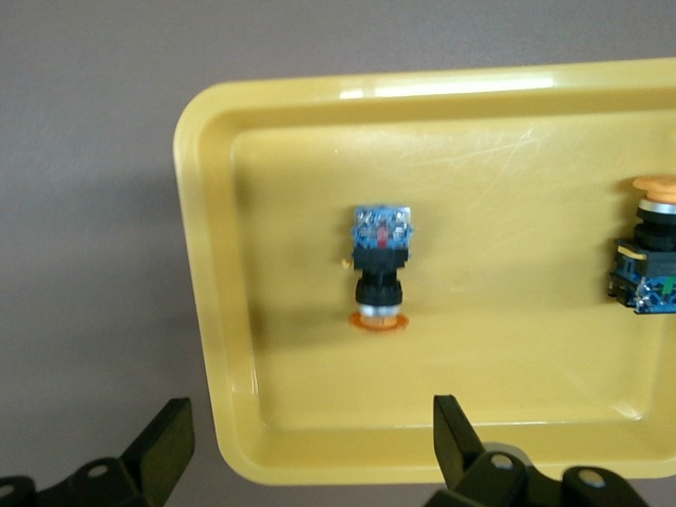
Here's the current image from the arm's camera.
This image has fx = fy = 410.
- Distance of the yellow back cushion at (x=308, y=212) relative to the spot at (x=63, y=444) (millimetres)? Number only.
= Can't see any yellow back cushion
- Calculate the distance from the spot at (x=184, y=388) to the spot at (x=286, y=277). I need it in millimetres. Number only.
= 115
- Distance of the capped button at (x=380, y=264) from the lens (millimetres)? Number only.
= 237
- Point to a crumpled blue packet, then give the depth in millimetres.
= Not in frame
